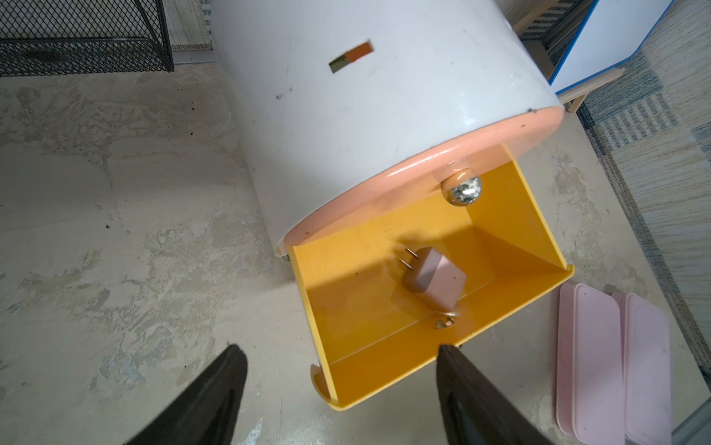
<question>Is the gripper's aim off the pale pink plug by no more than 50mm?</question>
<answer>No.</answer>
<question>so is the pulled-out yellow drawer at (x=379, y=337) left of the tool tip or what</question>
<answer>No.</answer>
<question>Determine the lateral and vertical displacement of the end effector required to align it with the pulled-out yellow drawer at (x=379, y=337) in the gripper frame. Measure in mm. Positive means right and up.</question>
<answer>32, -110</answer>
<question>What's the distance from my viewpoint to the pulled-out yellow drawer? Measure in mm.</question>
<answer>231</answer>
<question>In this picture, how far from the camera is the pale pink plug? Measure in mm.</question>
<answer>238</answer>
